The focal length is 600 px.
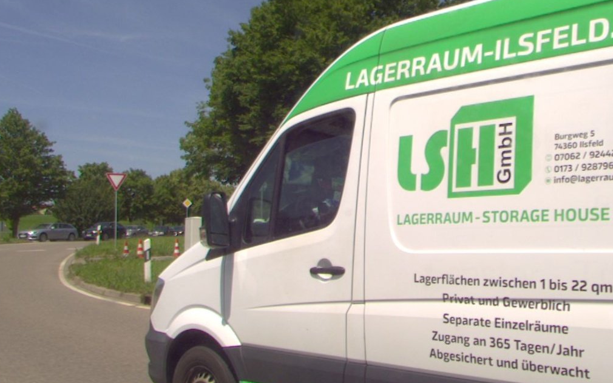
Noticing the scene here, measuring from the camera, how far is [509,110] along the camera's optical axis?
2.64 meters

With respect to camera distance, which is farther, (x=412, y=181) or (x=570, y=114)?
(x=412, y=181)

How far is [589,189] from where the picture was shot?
234cm

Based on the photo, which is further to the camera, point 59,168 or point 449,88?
point 59,168

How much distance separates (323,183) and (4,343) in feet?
21.3

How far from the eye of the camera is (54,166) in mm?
56057

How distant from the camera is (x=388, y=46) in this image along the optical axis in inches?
128

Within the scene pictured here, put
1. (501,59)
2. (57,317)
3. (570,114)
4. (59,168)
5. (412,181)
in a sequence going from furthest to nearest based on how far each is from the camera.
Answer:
(59,168)
(57,317)
(412,181)
(501,59)
(570,114)

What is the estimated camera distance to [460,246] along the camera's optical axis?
8.97ft

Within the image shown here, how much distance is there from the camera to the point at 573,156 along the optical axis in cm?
239

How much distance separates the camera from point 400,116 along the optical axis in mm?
3588

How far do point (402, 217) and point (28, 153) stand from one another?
57753 mm

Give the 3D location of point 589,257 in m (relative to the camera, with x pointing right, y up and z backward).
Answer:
(1.15, -0.25, -2.27)

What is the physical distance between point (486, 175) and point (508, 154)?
0.14 m

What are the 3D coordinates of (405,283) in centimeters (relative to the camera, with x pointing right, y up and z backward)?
(49, -44, -290)

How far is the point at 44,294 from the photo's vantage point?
13.6 meters

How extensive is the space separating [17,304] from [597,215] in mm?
11811

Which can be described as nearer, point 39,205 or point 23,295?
point 23,295

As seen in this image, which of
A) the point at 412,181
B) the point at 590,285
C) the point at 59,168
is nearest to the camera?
the point at 590,285

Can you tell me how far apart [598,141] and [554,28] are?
558mm

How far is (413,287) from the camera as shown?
9.39 ft

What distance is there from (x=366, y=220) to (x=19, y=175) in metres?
60.2

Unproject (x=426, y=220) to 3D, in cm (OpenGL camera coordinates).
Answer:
(60, -14, -287)
